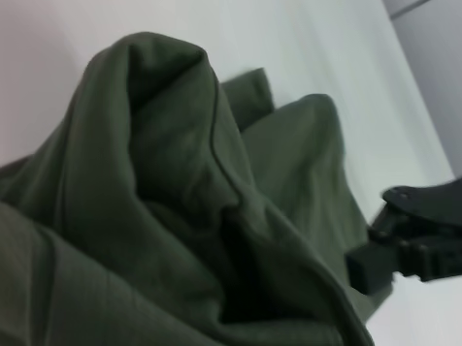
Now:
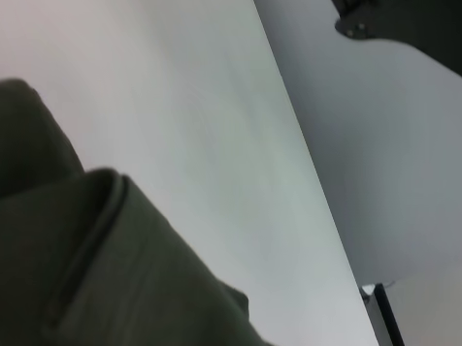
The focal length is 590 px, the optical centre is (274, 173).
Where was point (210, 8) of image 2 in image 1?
[366, 34]
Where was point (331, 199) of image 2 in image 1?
[454, 169]
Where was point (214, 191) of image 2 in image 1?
[381, 152]
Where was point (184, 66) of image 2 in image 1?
[357, 73]
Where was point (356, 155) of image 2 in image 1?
out of view
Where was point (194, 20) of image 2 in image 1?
[359, 44]
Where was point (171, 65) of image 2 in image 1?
[350, 73]
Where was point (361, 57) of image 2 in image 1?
out of view
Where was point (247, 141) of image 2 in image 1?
[396, 123]
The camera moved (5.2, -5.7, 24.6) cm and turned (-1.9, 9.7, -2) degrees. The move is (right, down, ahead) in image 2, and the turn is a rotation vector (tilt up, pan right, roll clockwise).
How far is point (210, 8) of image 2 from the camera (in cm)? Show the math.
Same point in image 1: (366, 34)
Lens distortion: small
Without the rotation = (366, 34) rotated by (1.9, -9.7, 2) degrees = (271, 17)
Shift in x = 271 − 210 = 61 px
Pixels from centre = 271 − 274 = -3 px
Depth = (focal length × move right − pixels from centre × move ahead) ÷ shift = (590 × 5.2 − (-3) × 24.6) ÷ 61 = (3068 − (-73.8)) ÷ 61 = 3141.8 ÷ 61 = 51.5 cm
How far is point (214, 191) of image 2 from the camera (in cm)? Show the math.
Same point in image 1: (381, 152)
Lens distortion: small
Without the rotation = (381, 152) rotated by (1.9, -9.7, 2) degrees = (281, 135)
Shift in x = 281 − 214 = 67 px
Pixels from centre = 281 − 274 = 7 px
Depth = (focal length × move right − pixels from centre × move ahead) ÷ shift = (590 × 5.2 − 7 × 24.6) ÷ 67 = (3068 − 172.2) ÷ 67 = 2895.8 ÷ 67 = 43.2 cm
